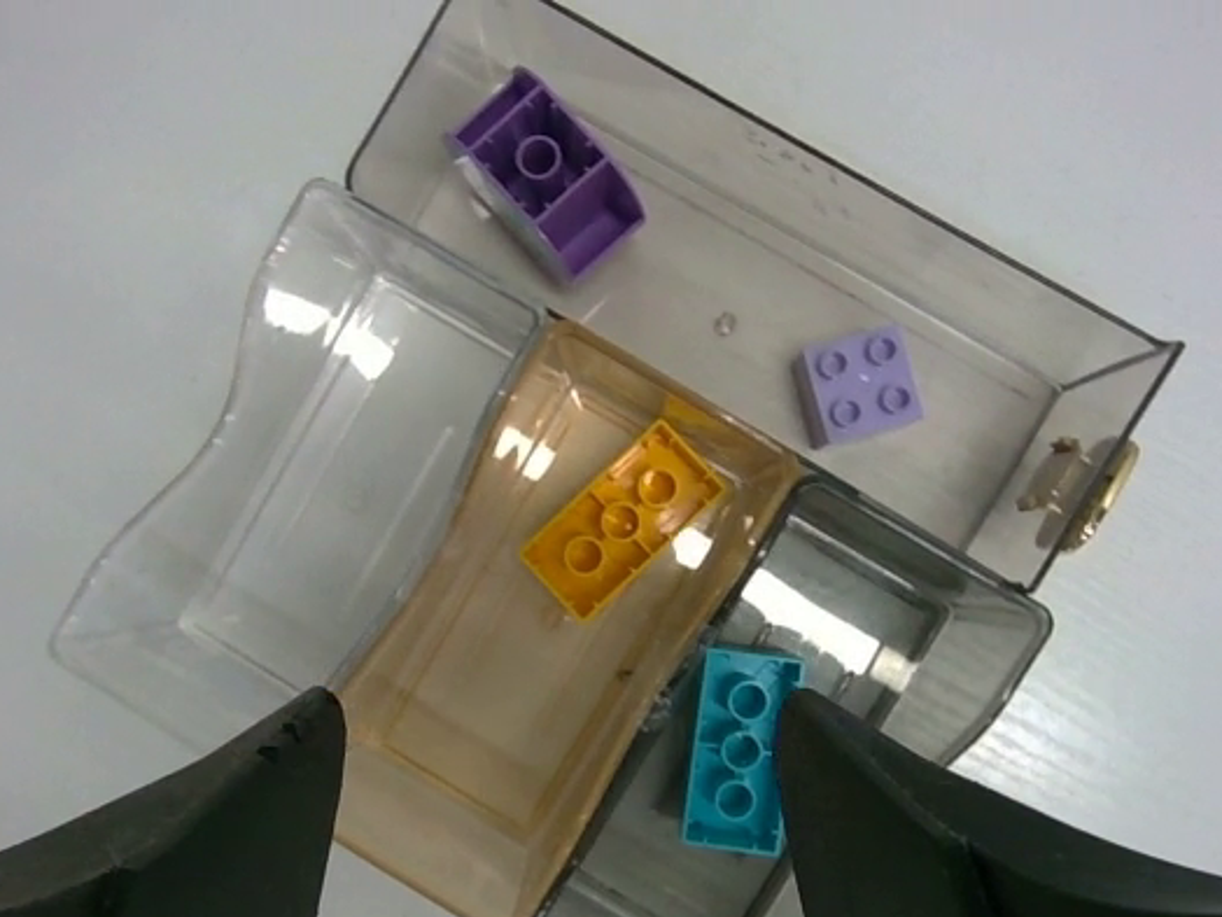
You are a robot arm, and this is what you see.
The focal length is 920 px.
With x increasing rightward in the image, would sorting the list [the purple brick at (546, 176), the teal brick at (738, 747)] by ascending x leave it unchanged?
yes
Because of the lilac plate at (859, 386), which side of the frame is the safe lane, left or right?
left
